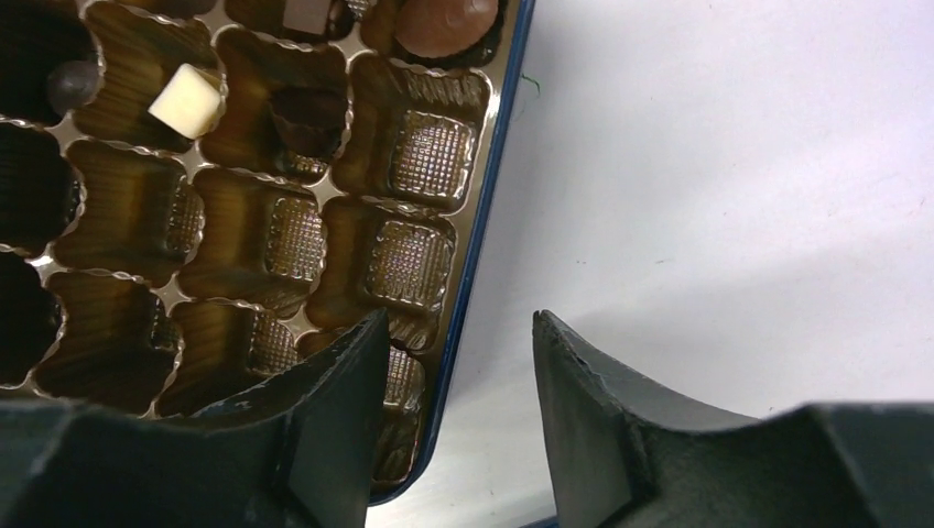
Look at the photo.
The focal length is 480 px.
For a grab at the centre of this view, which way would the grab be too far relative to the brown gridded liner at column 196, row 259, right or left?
Right.

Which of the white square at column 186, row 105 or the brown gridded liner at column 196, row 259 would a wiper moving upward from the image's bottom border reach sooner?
The brown gridded liner.

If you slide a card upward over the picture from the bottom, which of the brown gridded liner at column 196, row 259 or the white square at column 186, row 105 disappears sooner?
The brown gridded liner.

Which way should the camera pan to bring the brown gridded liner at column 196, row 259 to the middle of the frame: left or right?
Left.

